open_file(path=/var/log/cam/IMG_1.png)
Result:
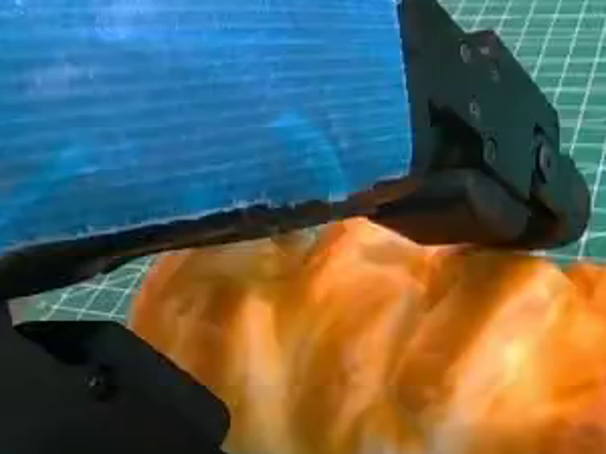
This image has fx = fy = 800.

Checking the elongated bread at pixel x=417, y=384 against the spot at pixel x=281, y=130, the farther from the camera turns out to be the elongated bread at pixel x=417, y=384.
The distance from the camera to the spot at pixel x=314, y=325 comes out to 14.7 cm.
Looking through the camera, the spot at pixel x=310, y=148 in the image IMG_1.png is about 7.7 cm away.
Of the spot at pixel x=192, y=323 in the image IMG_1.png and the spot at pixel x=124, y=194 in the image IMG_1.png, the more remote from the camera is the spot at pixel x=192, y=323 in the image IMG_1.png.
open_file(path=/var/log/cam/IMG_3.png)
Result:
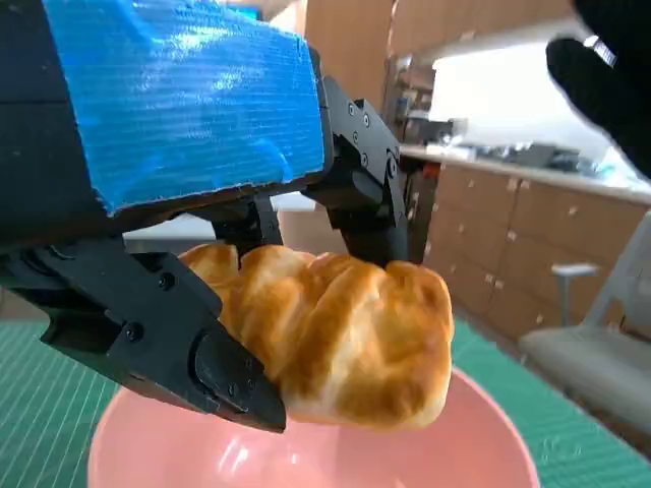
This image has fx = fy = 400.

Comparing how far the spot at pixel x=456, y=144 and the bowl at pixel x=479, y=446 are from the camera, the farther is the spot at pixel x=456, y=144.
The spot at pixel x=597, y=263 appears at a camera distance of 164.3 cm.
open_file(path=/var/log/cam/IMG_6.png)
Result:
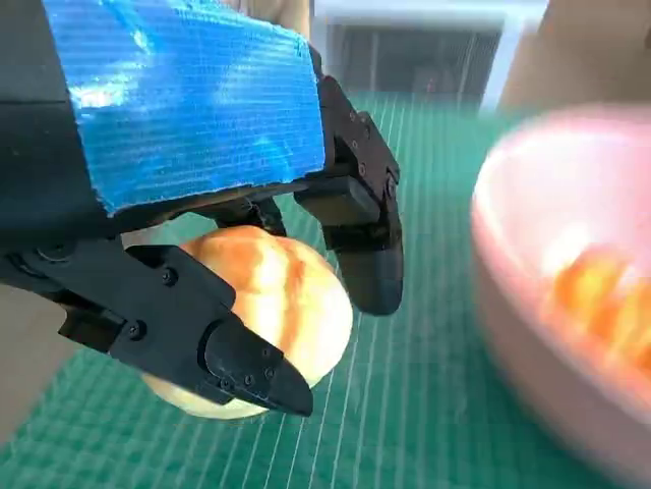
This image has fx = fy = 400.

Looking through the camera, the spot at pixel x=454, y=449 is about 18.6 cm away.
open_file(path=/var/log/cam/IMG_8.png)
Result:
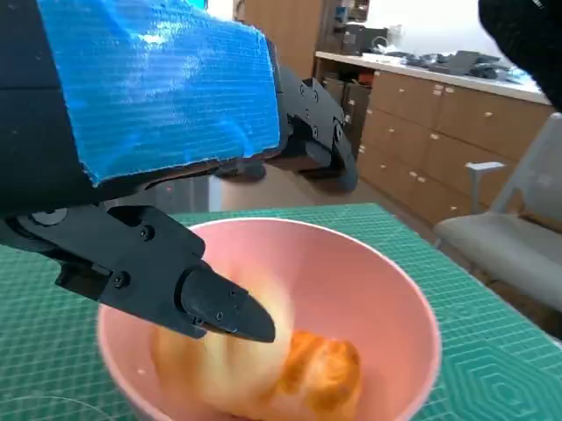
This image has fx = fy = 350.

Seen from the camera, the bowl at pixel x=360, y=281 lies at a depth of 26.6 cm.
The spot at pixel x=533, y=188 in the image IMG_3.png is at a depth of 195.7 cm.
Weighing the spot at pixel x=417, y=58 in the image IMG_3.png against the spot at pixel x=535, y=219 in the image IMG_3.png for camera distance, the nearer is the spot at pixel x=535, y=219 in the image IMG_3.png.
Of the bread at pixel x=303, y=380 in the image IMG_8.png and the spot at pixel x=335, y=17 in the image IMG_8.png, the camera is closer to the bread at pixel x=303, y=380 in the image IMG_8.png.
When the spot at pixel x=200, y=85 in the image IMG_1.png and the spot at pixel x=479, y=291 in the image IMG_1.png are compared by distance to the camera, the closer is the spot at pixel x=200, y=85 in the image IMG_1.png.
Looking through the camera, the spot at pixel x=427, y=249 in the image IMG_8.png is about 47.6 cm away.
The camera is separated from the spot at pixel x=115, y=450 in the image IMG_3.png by 16.3 cm.
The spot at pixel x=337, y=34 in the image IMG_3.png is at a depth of 340.2 cm.
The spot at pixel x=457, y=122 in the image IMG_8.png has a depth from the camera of 190.1 cm.
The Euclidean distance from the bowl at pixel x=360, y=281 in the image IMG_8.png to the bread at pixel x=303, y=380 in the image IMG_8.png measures 10.0 cm.
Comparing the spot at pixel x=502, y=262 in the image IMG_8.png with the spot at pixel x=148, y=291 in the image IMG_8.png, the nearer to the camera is the spot at pixel x=148, y=291 in the image IMG_8.png.
